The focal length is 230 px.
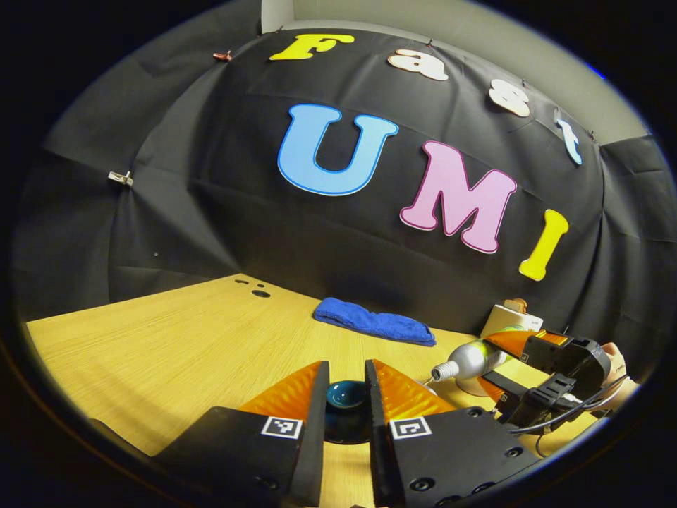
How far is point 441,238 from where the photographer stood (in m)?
0.674

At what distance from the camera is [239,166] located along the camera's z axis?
64.0 cm

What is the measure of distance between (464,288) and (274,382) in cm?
68.3

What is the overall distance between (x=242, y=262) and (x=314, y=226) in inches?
11.90

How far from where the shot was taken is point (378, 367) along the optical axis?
12.5cm

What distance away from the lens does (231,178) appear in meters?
0.649

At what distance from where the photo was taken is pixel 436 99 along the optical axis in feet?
2.018

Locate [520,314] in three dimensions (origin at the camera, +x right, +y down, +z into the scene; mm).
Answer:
(604, 226, 554)

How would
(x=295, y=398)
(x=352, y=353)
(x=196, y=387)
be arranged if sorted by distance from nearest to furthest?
(x=295, y=398)
(x=196, y=387)
(x=352, y=353)

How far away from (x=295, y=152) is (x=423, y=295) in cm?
66.4

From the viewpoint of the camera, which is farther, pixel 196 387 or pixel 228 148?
pixel 228 148

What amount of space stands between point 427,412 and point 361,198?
0.661m

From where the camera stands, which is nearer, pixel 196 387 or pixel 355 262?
pixel 196 387

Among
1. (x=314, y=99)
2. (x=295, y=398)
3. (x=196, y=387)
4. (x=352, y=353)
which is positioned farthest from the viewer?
(x=314, y=99)

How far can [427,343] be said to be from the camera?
21.12 inches

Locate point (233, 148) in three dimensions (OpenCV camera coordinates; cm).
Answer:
(-35.6, -39.7, 62.4)

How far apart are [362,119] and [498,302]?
2.886 feet

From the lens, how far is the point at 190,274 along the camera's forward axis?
2.226ft

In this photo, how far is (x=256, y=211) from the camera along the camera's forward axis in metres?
0.690

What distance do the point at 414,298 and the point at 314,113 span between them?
0.772 metres

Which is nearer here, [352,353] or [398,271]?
[352,353]

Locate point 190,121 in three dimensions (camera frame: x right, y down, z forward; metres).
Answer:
(-0.514, -0.512, 0.518)

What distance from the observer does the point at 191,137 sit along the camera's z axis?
0.552 m
